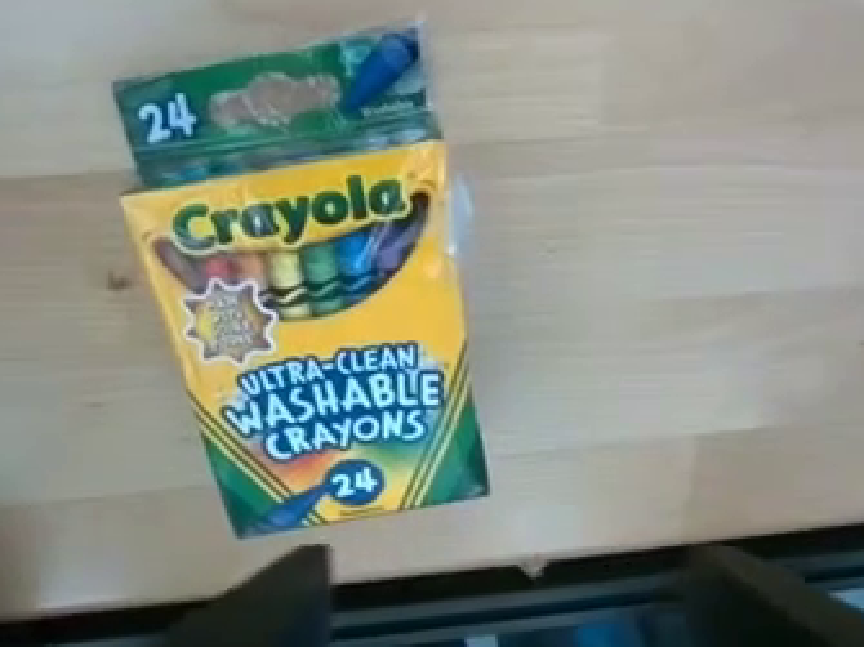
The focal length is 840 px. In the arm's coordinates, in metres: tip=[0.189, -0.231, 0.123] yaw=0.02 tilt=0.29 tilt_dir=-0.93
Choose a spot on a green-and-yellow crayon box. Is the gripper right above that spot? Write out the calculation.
Green-and-yellow crayon box: at (308, 284)
Where the gripper would land: (390, 288)
Offset right in the picture ≈ -0.018 m
Offset up in the picture ≈ 0.002 m
Picture right, in the arm's axes = (cos(yaw), sin(yaw)) = (cos(0.02), sin(0.02)) = (1.000, 0.020)
Picture up, in the arm's axes = (-sin(yaw), cos(yaw)) = (-0.020, 1.000)
Move = offset right * picture right + offset up * picture up = -0.018 * (1.000, 0.020) + 0.002 * (-0.020, 1.000) = (-0.018, 0.002) m
New position = tip + move = (0.189, -0.231) + (-0.018, 0.002) = (0.171, -0.229) m
Length of the move = sqrt((-0.018)^2 + 0.002^2) = 0.018 m
Lined up (within 0.02 m)? 0.018 < 0.02, so yes
